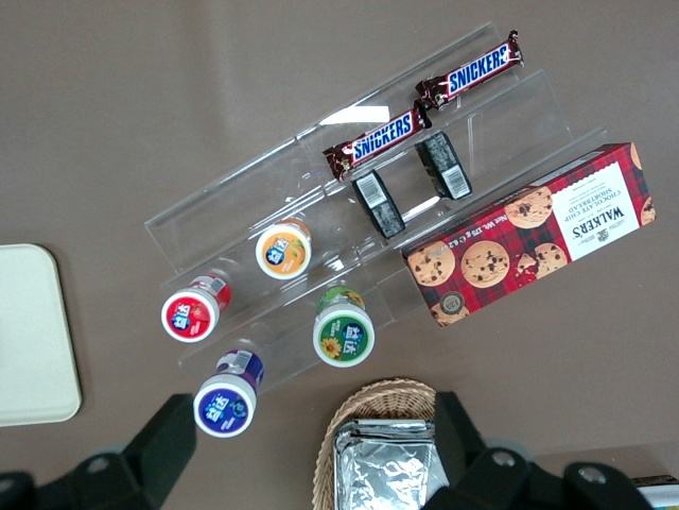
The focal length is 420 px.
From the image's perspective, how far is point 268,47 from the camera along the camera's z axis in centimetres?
53.3

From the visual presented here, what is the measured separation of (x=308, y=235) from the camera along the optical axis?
428 mm

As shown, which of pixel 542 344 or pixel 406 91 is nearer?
pixel 406 91

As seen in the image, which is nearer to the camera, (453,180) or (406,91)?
(453,180)

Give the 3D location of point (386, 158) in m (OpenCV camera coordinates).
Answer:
(0.047, -0.108, 0.487)

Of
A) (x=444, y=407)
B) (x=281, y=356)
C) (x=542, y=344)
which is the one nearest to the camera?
(x=444, y=407)

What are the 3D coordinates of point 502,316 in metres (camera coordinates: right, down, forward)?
(0.220, 0.090, 0.594)

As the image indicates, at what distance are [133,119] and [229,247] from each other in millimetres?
202

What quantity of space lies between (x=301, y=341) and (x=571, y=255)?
1.034 ft

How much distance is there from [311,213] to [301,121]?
0.390ft

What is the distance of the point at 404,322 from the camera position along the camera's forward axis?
0.59 meters

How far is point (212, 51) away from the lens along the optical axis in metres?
0.53

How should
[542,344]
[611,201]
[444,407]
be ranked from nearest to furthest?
[444,407], [611,201], [542,344]

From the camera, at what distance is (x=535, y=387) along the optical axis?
2.022 ft

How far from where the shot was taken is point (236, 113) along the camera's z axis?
1.784ft

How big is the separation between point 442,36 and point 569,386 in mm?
517

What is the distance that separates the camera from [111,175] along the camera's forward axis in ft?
1.81

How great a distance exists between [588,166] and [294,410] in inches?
19.05

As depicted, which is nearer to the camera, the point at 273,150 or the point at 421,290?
the point at 421,290

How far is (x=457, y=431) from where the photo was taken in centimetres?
11.4

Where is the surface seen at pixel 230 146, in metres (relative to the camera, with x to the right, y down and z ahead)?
(-0.150, -0.138, 0.549)

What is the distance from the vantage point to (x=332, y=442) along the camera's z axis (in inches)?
22.63

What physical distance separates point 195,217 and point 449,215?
332 mm
